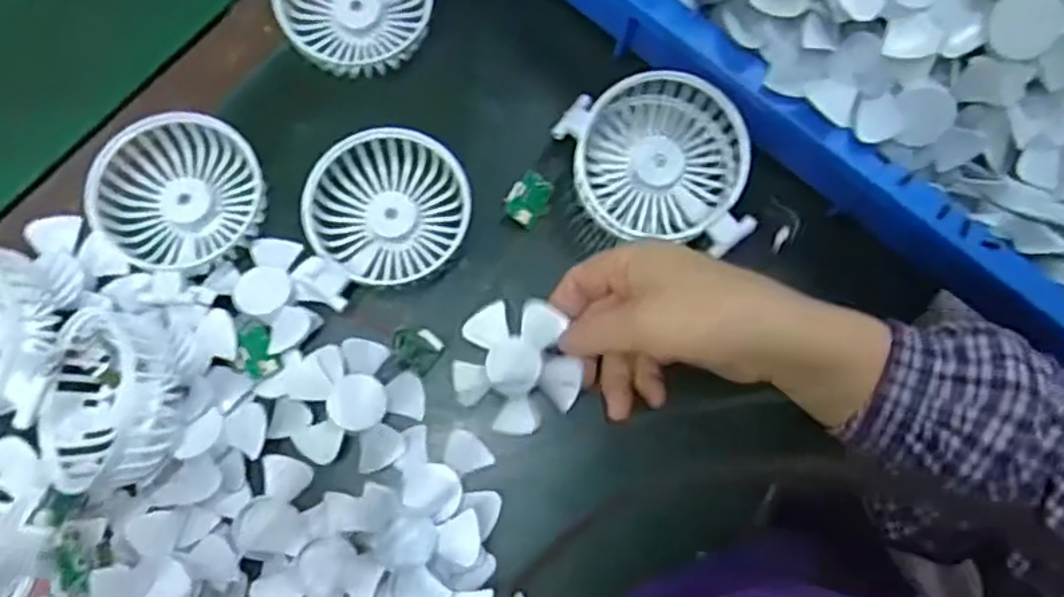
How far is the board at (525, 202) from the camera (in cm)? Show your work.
Opposite edges: (544, 178), (511, 220)
Real size: about 3.1 cm
Apparent size = sqrt((544 - 511)^2 + (220 - 178)^2) = 53 px
Focal length: about 760 px
Depth = focal length * real size / apparent size = 760 * 3.1 / 53 = 44.5 cm
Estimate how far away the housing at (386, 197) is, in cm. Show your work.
Opposite edges: (300, 206), (472, 206)
Real size: about 9.6 cm
Apparent size = 472 - 300 = 172 px
Depth = focal length * real size / apparent size = 760 * 9.6 / 172 = 42.4 cm
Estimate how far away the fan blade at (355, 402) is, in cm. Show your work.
Opposite edges: (291, 438), (420, 378)
Real size: about 7.6 cm
Apparent size = sqrt((420 - 291)^2 + (438 - 378)^2) = 142 px
Depth = focal length * real size / apparent size = 760 * 7.6 / 142 = 40.7 cm
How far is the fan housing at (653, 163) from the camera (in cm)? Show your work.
Opposite edges: (553, 137), (750, 138)
Real size: about 10.9 cm
Apparent size = sqrt((750 - 553)^2 + (138 - 137)^2) = 197 px
Depth = focal length * real size / apparent size = 760 * 10.9 / 197 = 42.1 cm
